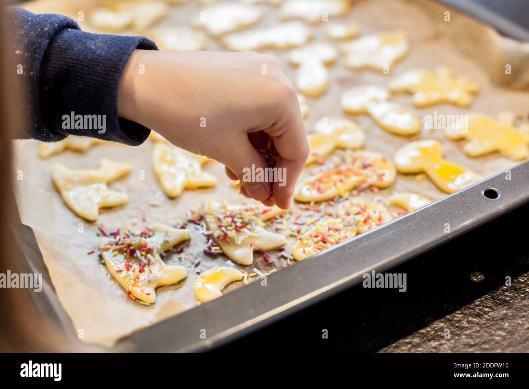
What's the unbaked cookie dough at pixel (143, 259)'s width?
a. 10.4 cm
b. 2.6 cm
c. 5.2 cm
c
Give the true size of the gingerbread man cookie at pixel (347, 177) along its longest axis.
a. 7.0 cm
b. 4.3 cm
c. 11.4 cm
a
Depth reading at the tree-shaped cookie at pixel (340, 227)?
a. 26.5 cm
b. 163.5 cm
c. 48.6 cm
d. 89.2 cm
c
Which is farther from the spot the photo was taken from, the gingerbread man cookie at pixel (347, 177) or the unbaked cookie dough at pixel (143, 259)?
a. the gingerbread man cookie
b. the unbaked cookie dough
a
